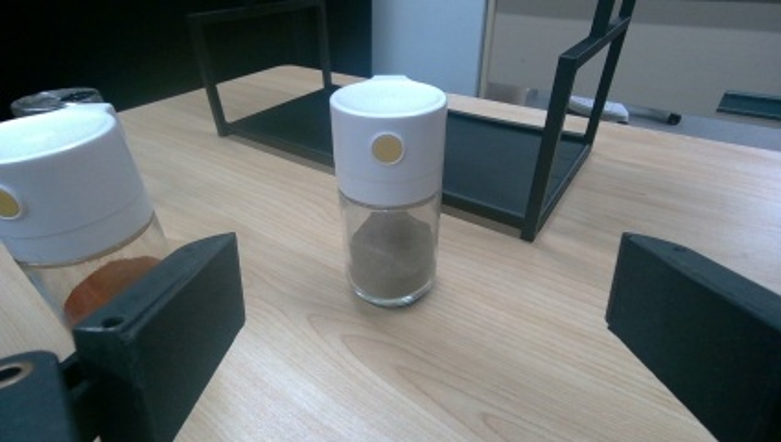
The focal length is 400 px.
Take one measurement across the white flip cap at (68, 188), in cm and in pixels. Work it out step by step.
Actual size ≈ 7.3 cm
Edges: (51, 113), (84, 258)
Size in pixels = √((84 − 51)² + (258 − 113)²) = 149 px
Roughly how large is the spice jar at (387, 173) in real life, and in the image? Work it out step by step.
Actual size ≈ 14.8 cm
Edges: (387, 76), (387, 306)
Size in pixels = 306 − 76 = 230 px
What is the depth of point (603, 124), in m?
0.574
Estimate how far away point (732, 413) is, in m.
0.067
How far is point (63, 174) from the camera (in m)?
0.168
